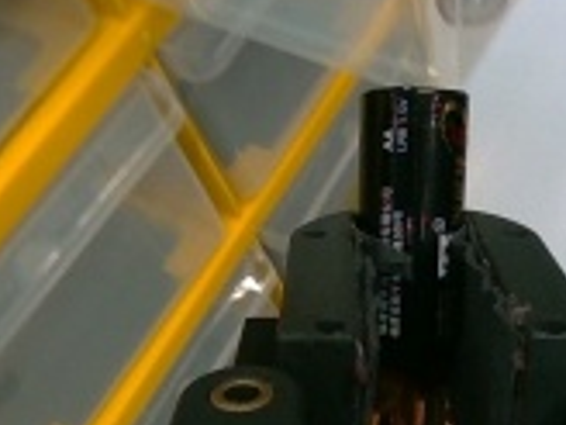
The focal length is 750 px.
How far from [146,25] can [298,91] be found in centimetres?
9.2

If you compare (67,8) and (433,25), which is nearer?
(433,25)

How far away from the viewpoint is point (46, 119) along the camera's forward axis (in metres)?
0.186

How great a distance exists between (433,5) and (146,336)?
0.157 meters

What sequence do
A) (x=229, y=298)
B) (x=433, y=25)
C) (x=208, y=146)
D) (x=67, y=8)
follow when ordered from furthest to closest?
1. (x=229, y=298)
2. (x=208, y=146)
3. (x=67, y=8)
4. (x=433, y=25)

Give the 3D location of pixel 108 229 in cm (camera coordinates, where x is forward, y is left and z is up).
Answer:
(21.8, 4.9, -0.5)

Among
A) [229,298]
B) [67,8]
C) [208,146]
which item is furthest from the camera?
[229,298]

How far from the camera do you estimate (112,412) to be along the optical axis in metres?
0.246

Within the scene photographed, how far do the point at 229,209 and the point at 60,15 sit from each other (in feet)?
0.327

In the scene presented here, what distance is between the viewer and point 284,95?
0.894 feet

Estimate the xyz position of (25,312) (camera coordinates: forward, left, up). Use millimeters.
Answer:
(186, 62, -25)

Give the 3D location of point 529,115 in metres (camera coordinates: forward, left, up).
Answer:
(0.409, -0.137, 0.053)

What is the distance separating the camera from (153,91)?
208 millimetres

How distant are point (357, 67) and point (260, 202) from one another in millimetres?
119

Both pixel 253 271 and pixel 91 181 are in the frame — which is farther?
pixel 253 271

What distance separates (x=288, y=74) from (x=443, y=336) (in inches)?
7.51

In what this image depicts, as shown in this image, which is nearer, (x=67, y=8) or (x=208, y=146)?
(x=67, y=8)

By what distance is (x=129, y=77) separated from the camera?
200 mm

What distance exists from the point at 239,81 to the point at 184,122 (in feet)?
0.097

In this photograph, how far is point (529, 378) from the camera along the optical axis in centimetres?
7.2

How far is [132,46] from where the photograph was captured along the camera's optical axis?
198 millimetres

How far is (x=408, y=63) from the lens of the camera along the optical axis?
155 mm

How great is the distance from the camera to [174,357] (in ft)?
0.851
